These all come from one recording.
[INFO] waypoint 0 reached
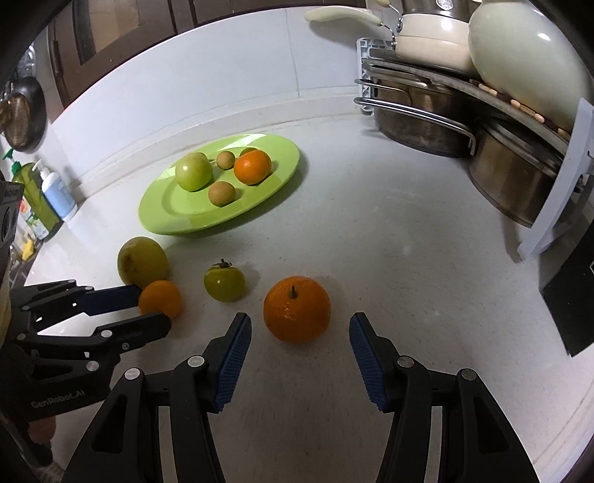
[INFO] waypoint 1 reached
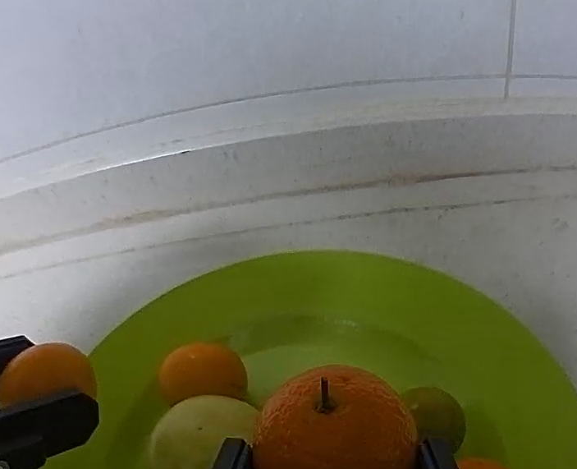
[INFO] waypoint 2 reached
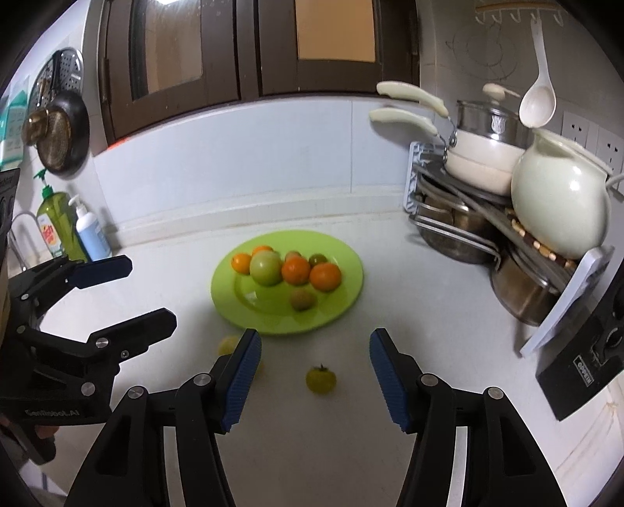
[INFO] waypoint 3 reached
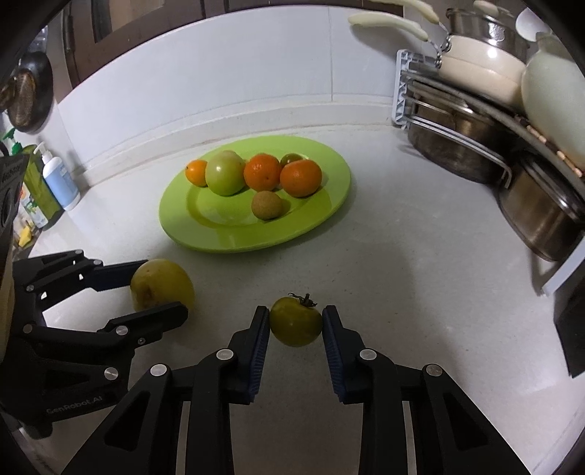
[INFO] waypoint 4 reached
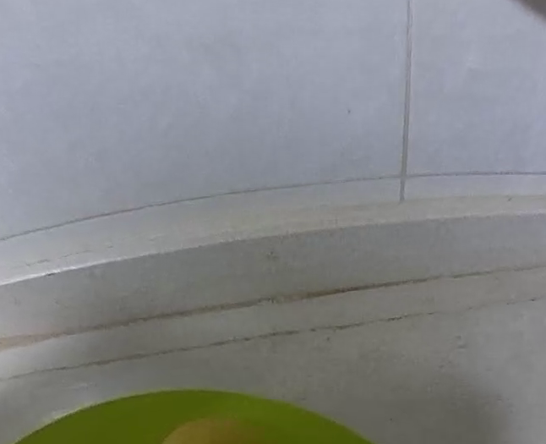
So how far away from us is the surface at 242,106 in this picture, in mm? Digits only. 257
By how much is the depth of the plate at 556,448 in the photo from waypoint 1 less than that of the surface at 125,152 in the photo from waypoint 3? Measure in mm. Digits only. 186
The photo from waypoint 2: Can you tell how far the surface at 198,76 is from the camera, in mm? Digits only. 341
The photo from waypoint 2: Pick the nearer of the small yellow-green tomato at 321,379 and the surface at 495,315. small yellow-green tomato at 321,379
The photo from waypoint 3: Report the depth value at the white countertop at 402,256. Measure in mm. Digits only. 180
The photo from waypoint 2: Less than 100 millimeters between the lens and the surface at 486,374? no
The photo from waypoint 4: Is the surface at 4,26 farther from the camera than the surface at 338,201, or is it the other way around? surface at 338,201
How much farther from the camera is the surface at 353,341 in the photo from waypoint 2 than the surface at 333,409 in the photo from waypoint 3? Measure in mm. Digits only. 159
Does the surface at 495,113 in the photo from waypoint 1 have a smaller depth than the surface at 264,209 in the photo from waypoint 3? no
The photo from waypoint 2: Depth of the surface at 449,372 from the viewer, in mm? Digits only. 224
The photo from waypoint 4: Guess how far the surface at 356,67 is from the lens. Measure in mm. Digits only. 255
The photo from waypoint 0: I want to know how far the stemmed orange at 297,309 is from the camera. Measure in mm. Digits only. 119
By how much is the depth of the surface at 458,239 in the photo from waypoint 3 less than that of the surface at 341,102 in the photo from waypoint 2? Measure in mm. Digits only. 185
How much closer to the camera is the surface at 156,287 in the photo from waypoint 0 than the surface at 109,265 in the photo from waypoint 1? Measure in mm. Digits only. 152
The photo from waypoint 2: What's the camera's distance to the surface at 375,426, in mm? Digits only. 189
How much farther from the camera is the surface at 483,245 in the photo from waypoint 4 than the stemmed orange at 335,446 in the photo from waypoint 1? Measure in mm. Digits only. 203
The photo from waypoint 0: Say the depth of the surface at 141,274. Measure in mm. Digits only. 152
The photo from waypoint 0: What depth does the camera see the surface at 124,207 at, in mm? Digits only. 293
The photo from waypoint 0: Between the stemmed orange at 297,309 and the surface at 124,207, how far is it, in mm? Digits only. 359
